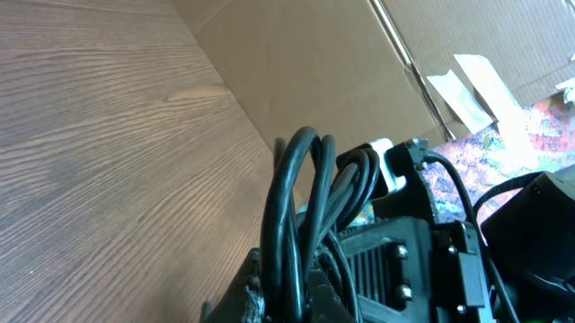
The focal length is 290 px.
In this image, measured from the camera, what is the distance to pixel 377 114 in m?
0.75

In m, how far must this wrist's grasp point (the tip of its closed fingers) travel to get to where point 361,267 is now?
0.07

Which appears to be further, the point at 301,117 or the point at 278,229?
the point at 301,117

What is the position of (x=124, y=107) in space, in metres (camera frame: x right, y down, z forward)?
(-0.288, -0.096, 0.510)

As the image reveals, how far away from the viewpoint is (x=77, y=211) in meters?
0.38

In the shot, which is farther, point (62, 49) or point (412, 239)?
point (62, 49)

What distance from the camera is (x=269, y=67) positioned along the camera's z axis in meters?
0.78

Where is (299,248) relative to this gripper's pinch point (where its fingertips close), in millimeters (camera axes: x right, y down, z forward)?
(4, -8, -8)

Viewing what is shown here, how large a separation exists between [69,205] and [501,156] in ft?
2.92

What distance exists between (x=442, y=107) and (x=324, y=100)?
11.26 inches

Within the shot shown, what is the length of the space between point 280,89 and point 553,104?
63.7cm

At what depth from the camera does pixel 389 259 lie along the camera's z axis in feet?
0.51

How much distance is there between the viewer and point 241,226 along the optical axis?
62.1cm

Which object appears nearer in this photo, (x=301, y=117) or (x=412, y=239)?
(x=412, y=239)

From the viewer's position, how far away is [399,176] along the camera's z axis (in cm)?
20.2

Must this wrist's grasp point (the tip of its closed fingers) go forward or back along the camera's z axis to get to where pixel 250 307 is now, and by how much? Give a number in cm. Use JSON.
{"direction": "back", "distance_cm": 3.5}

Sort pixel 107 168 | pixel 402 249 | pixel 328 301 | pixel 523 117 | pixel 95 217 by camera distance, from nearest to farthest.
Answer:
pixel 328 301 < pixel 402 249 < pixel 95 217 < pixel 107 168 < pixel 523 117

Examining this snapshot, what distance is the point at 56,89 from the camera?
1.390 feet

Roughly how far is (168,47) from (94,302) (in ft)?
1.85

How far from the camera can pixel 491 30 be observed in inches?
24.20

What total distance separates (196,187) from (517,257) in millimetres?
498

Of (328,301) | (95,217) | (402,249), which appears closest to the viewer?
(328,301)

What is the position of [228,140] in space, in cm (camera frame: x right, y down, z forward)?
(-14.7, -5.3, 72.2)

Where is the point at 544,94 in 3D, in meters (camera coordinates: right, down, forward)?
(0.560, -0.148, 0.633)

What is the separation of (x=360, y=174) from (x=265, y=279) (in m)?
0.07

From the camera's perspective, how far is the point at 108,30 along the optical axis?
1.833 ft

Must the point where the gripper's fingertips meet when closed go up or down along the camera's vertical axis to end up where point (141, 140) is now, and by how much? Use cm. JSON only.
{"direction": "up", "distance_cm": 7.2}
